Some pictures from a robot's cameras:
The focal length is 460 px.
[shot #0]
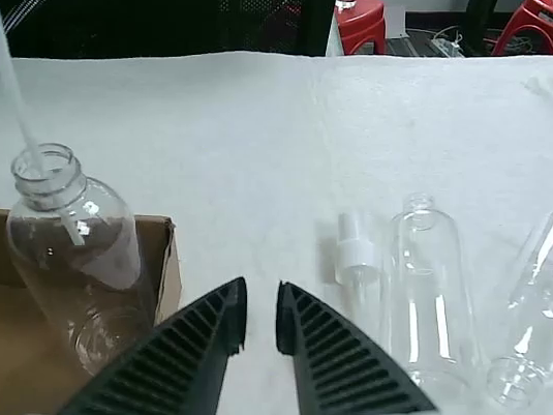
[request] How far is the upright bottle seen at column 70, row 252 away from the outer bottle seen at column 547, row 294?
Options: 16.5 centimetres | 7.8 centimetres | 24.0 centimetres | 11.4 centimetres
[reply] 24.0 centimetres
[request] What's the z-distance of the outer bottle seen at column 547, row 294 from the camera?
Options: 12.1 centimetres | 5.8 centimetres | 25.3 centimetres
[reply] 25.3 centimetres
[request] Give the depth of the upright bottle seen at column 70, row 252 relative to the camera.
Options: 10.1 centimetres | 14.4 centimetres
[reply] 14.4 centimetres
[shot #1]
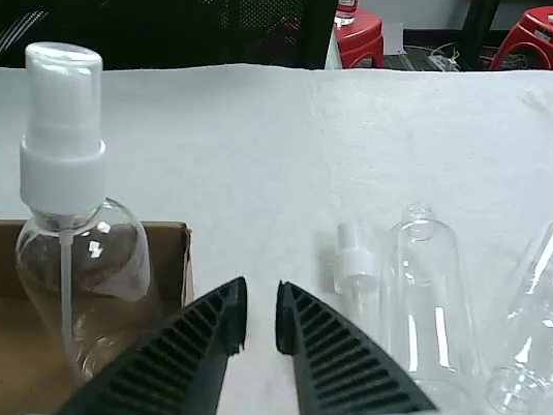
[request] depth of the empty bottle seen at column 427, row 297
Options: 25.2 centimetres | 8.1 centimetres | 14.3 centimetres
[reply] 25.2 centimetres
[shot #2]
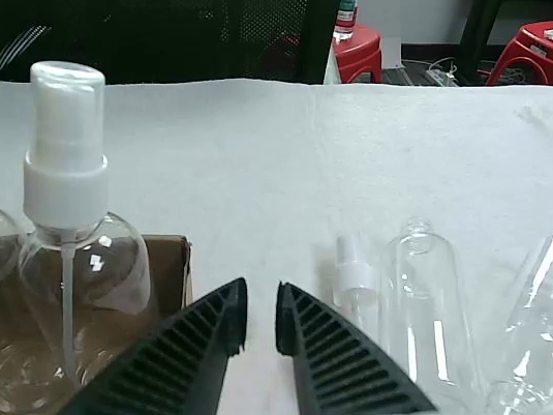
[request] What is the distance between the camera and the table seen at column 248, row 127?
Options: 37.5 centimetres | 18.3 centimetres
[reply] 37.5 centimetres
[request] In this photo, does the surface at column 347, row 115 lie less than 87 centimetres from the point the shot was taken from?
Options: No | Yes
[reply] Yes
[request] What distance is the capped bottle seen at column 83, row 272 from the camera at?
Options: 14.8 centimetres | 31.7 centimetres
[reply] 14.8 centimetres
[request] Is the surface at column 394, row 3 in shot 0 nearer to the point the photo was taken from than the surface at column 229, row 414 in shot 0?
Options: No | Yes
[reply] No
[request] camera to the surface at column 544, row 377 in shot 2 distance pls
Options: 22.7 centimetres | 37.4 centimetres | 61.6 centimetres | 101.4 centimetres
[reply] 22.7 centimetres
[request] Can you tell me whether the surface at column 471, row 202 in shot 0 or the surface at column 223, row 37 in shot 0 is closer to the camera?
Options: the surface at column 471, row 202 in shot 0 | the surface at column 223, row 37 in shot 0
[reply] the surface at column 471, row 202 in shot 0
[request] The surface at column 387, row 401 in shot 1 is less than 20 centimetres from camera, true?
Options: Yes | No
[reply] Yes
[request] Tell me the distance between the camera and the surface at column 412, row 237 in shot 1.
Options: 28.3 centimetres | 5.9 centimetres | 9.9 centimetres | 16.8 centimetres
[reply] 28.3 centimetres
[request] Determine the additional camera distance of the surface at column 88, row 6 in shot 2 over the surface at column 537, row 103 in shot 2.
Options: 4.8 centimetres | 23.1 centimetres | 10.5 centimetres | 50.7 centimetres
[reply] 10.5 centimetres
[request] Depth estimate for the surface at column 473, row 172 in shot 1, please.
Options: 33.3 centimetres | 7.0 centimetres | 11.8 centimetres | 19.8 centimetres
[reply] 33.3 centimetres
